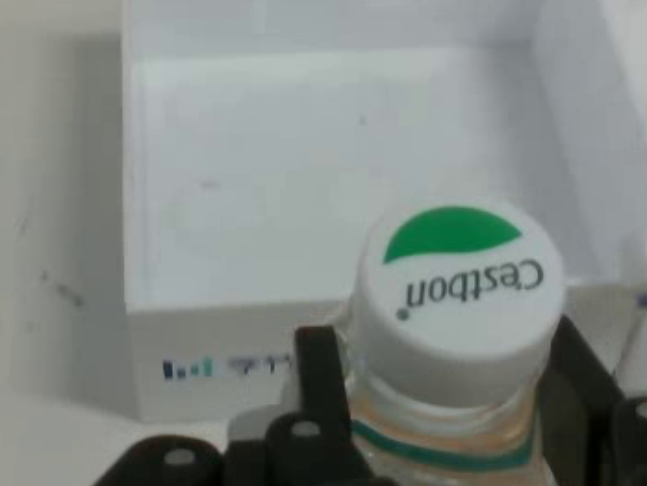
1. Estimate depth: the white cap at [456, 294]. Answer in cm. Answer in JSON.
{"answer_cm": 17.1}
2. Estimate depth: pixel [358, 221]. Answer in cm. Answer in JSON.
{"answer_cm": 49.0}
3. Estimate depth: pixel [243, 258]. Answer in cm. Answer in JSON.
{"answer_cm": 47.5}
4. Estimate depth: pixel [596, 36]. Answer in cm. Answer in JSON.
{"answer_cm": 46.8}
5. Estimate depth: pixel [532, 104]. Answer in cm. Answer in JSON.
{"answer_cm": 53.4}
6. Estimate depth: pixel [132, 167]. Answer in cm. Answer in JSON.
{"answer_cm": 41.0}
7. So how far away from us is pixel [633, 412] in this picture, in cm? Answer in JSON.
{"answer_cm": 15.5}
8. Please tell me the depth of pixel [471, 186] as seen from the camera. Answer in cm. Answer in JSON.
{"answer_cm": 50.4}
